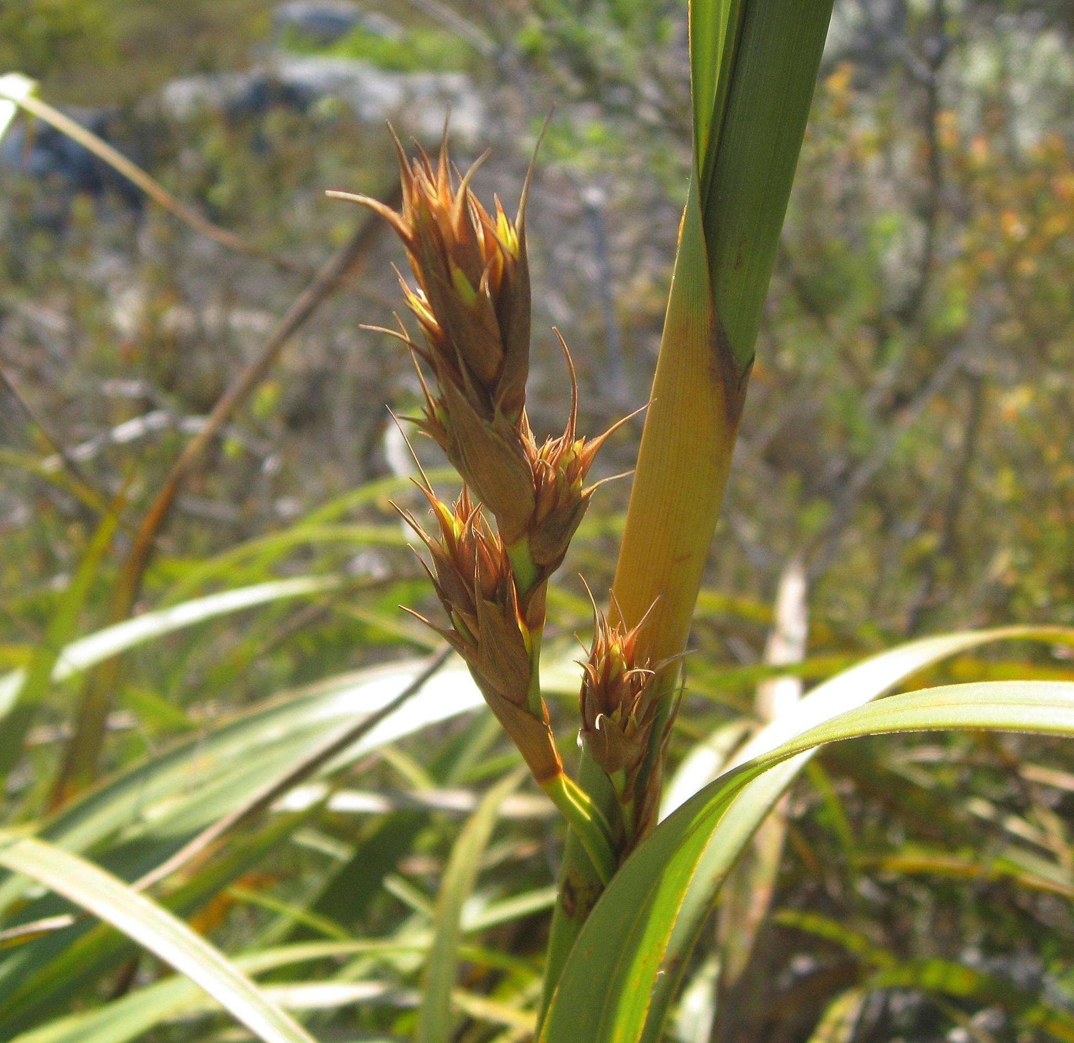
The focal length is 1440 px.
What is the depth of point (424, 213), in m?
0.191
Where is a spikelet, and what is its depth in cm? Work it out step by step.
Pixel: (471, 328)
Edges: (444, 134), (509, 543)
Size in pixels = √((509 - 444)² + (543 - 134)²) = 414 px
Actual size ≈ 5.6 cm
Distance = focal length × actual size / size in pixels = 1440 × 5.6 / 414 = 19.5 cm
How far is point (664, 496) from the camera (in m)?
0.222
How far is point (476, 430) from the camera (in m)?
0.198
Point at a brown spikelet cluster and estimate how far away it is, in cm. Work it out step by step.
Pixel: (491, 452)
Edges: (442, 146), (566, 812)
Size in pixels = √((566 - 442)² + (812 - 146)²) = 677 px
Actual size ≈ 9.6 cm
Distance = focal length × actual size / size in pixels = 1440 × 9.6 / 677 = 20.4 cm
